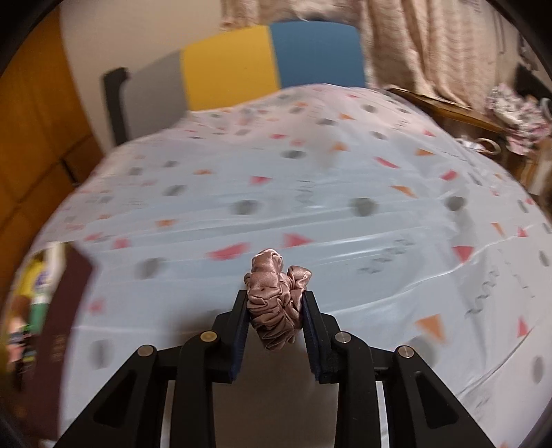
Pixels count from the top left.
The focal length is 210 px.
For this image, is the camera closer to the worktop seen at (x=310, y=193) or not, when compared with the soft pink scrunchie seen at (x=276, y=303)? no
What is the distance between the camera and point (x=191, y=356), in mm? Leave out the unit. 62
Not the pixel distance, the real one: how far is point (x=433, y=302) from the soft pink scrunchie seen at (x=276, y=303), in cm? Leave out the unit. 14.3
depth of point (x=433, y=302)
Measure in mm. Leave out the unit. 139
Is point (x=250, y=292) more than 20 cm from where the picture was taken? no
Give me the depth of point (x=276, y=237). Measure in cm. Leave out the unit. 21.4
